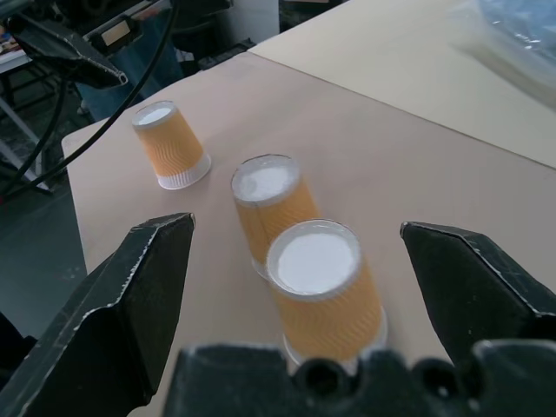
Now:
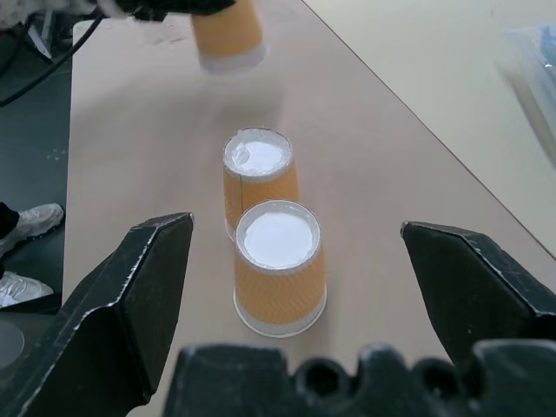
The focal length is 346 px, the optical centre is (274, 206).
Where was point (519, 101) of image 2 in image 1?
[486, 65]
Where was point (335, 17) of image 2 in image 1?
[291, 57]
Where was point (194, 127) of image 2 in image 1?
[195, 188]
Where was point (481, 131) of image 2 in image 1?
[464, 101]
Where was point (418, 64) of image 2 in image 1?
[380, 68]
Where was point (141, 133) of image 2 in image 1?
[147, 210]
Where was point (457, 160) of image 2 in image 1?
[453, 132]
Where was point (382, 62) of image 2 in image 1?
[347, 77]
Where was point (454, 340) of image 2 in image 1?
on the gripper
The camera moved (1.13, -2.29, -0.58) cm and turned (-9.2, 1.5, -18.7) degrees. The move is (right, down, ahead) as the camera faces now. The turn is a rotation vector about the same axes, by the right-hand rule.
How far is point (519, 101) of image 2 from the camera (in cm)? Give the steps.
Same point in image 1: (486, 65)
Lens distortion: small
Corrected for the turn = (486, 65) rotated by (9.2, -1.5, 18.7) degrees = (531, 80)
Parallax in y = 80 − 101 = -21 px
Pixels from centre = 80 − 206 = -126 px
Depth = (focal length × move down − pixels from centre × move ahead) ÷ parallax = (346 × (-2.29) − (-126) × (-0.58)) ÷ (-21) = (-792.34 − 73.08) ÷ (-21) = -865.42 ÷ (-21) = 41.2 cm
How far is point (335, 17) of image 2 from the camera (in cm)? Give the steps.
Same point in image 1: (291, 57)
Lens distortion: small
Corrected for the turn = (291, 57) rotated by (9.2, -1.5, 18.7) degrees = (343, 1)
Parallax in y = 1 − 17 = -16 px
Pixels from centre = 1 − 206 = -205 px
Depth = (focal length × move down − pixels from centre × move ahead) ÷ parallax = (346 × (-2.29) − (-205) × (-0.58)) ÷ (-16) = (-792.34 − 118.9) ÷ (-16) = -911.24 ÷ (-16) = 57.0 cm
